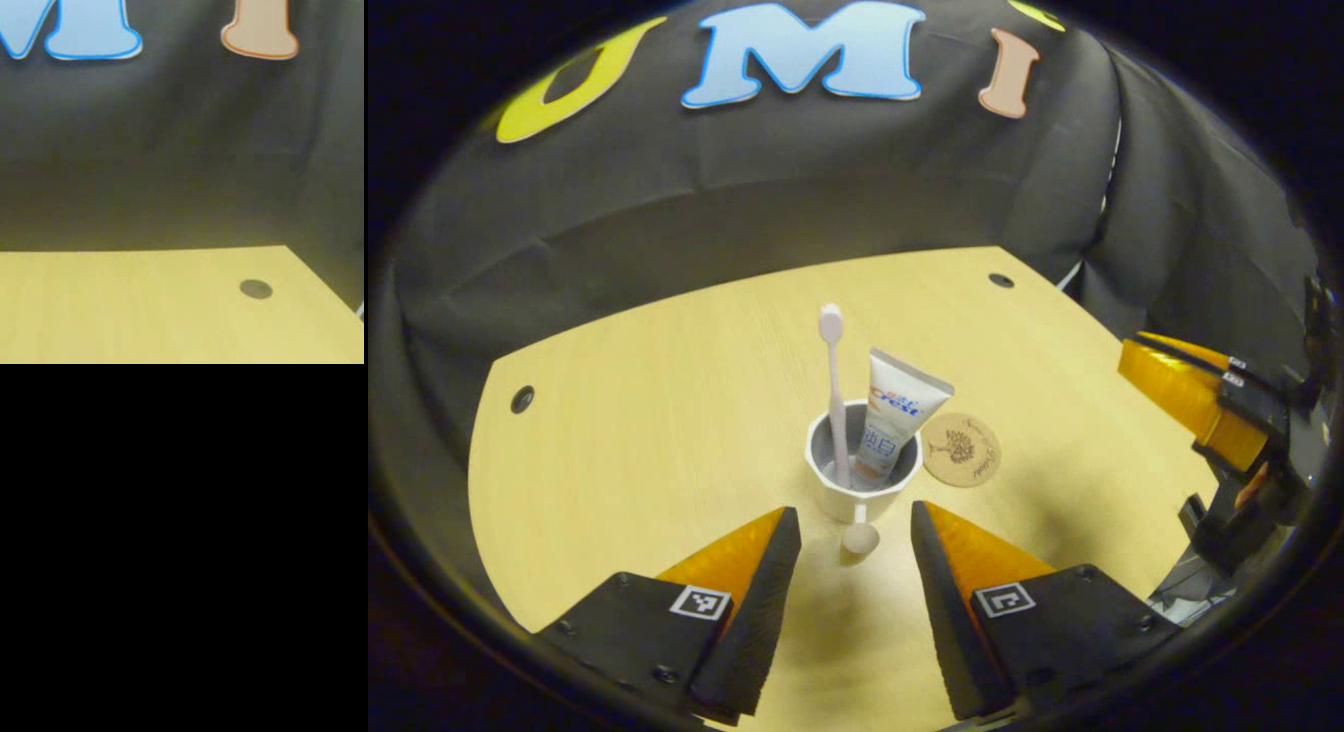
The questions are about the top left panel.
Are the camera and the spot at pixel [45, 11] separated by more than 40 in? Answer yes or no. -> No.
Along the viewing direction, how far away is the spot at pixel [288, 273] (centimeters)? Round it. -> 58 cm from the camera.
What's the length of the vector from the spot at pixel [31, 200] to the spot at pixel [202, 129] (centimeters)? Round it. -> My estimate is 31 cm.
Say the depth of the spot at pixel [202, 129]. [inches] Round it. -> Roughly 23 in from the viewpoint.
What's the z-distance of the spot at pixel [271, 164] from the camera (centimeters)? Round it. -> 62 cm from the camera.
